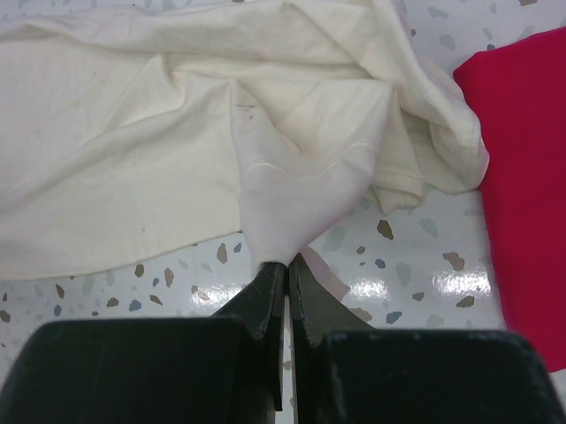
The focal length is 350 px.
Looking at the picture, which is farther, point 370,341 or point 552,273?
point 552,273

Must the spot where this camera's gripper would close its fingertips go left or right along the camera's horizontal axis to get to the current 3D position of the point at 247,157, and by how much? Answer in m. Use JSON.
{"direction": "left", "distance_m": 0.025}

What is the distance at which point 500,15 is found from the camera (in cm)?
27.2

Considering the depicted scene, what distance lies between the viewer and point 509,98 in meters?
0.243

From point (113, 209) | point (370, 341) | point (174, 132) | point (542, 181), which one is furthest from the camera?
point (113, 209)

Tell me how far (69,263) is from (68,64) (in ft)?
0.777

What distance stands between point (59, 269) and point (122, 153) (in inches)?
6.81

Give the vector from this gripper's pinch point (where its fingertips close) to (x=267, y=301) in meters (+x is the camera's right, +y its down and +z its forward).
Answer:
(-0.004, 0.004, -0.059)

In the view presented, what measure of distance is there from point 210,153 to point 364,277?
7.71 inches

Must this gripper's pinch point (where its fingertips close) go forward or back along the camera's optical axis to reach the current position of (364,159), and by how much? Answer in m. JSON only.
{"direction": "forward", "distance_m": 0.058}

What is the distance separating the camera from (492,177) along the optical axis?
25.2cm

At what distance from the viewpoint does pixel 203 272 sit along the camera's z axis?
365 millimetres

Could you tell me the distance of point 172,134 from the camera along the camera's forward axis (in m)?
0.367

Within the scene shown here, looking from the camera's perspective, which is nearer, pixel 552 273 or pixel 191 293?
pixel 552 273

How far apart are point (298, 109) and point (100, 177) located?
0.813 feet

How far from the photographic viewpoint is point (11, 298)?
17.93 inches

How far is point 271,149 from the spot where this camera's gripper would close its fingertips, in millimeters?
91

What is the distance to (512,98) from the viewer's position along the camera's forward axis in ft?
0.795

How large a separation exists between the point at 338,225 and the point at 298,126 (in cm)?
9.7

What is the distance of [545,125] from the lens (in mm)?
238

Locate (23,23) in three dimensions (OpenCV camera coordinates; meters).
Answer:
(-0.323, -0.235, 0.417)

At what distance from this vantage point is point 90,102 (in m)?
0.397

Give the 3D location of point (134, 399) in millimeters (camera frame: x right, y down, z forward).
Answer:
(-13, 15, 29)

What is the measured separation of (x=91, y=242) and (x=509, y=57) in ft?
1.468

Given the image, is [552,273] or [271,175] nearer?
[271,175]

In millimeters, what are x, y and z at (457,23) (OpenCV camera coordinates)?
(137, -159, 281)

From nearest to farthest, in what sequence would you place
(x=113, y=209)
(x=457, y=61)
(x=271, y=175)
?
(x=271, y=175) < (x=457, y=61) < (x=113, y=209)
